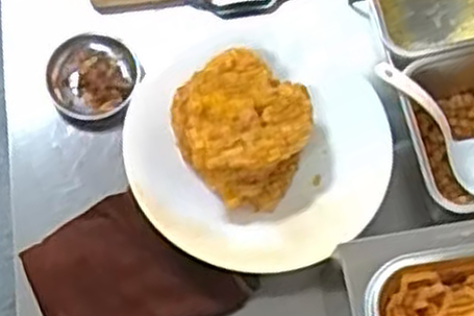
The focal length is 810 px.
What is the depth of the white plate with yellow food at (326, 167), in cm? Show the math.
Opposite edges: (122, 152), (393, 152)
Actual span ≈ 24.1 cm
Span in pixels = 393 - 122 = 271 px
Distance = focal length × actual span / span in pixels = 810 × 24.1 / 271 = 72.0 cm
